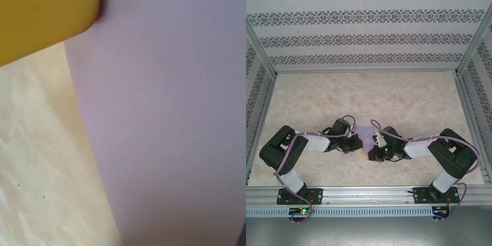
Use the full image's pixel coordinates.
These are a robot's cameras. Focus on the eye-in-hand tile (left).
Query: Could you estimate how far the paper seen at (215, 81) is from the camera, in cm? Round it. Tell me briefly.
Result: The depth of the paper seen at (215, 81) is 6 cm.
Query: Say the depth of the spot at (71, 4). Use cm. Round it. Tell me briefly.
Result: Looking through the camera, the spot at (71, 4) is about 7 cm away.
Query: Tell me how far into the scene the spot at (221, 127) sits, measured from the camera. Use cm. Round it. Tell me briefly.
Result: The z-distance from the camera to the spot at (221, 127) is 6 cm.
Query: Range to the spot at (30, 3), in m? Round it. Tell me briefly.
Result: From where the picture was taken, the spot at (30, 3) is about 0.07 m away.
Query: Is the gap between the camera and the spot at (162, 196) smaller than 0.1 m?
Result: yes
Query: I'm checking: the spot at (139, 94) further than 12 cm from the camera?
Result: no
